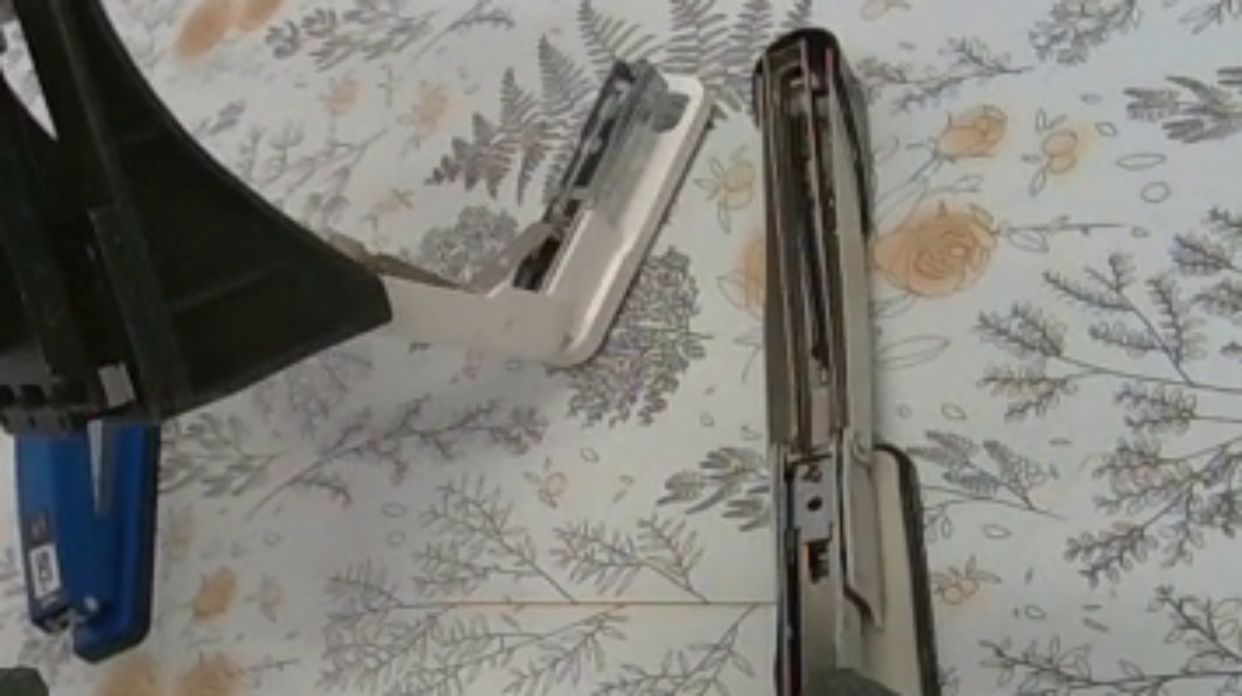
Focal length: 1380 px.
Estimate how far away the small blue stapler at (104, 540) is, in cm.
51.9
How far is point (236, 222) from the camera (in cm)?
32.7
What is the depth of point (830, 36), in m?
0.40
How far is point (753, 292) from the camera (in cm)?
41.4
